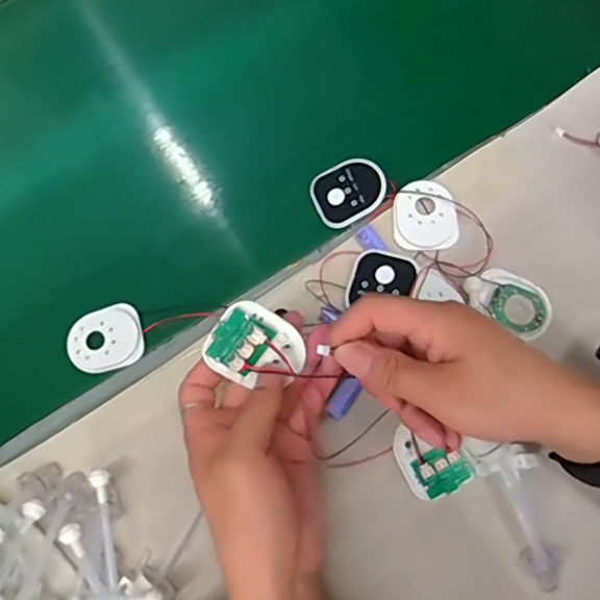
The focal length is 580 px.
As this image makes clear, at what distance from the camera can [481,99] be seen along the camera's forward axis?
90.4 cm

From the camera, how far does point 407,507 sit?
0.40 m

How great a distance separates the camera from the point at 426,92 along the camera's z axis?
3.027 ft

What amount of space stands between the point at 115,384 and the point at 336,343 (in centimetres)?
20.1

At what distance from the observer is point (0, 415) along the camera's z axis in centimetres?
55.4

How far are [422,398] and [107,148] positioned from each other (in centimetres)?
50.0

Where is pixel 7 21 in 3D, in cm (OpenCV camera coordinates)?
(-29.3, -28.0, 58.4)

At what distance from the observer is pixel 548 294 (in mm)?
436

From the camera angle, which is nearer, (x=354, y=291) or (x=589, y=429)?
(x=589, y=429)

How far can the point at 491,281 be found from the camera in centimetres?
43.6

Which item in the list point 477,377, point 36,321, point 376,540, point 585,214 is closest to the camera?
point 477,377

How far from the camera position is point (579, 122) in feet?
1.55

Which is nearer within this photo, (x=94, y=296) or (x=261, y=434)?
(x=261, y=434)

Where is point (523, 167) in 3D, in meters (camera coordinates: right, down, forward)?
(0.180, -0.107, 0.468)

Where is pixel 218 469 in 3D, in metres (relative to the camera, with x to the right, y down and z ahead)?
(-0.042, 0.087, 0.300)

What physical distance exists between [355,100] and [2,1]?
21.47 inches

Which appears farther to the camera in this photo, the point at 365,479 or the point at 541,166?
the point at 541,166

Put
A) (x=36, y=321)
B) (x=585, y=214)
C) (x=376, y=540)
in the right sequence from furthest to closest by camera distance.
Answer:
(x=36, y=321) → (x=585, y=214) → (x=376, y=540)

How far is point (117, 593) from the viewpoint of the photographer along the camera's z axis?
14.54 inches

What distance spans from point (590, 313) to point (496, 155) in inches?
5.61

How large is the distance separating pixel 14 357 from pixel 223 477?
1.259 feet

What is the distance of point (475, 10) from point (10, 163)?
2.132ft

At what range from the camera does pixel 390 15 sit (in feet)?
2.81
